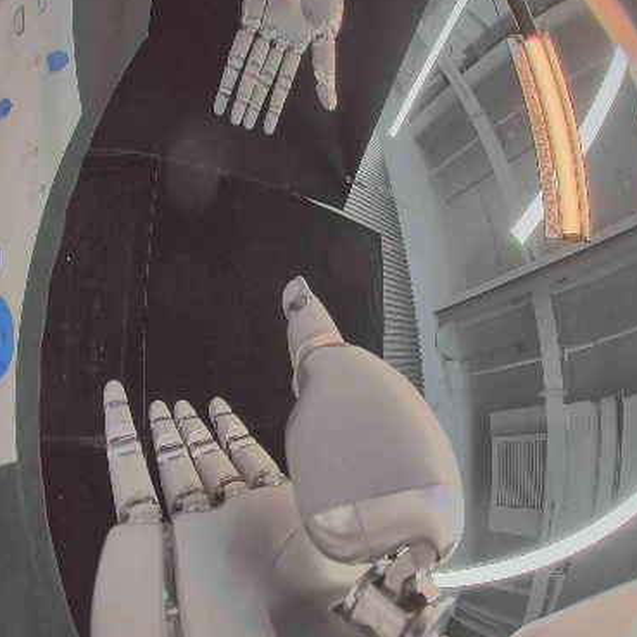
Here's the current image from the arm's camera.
extra depth of the spot at <256, 151> over the spot at <204, 353>	15.1 centimeters
extra depth of the spot at <208, 180> over the spot at <149, 189>	11.2 centimeters
measured depth of the spot at <182, 275>	62.1 centimeters
measured depth of the spot at <104, 164>	49.0 centimeters
sensor-to-spot at <242, 327> distance	70.7 centimeters
spatial distance the spot at <242, 327> to the spot at <256, 151>	53.3 centimeters
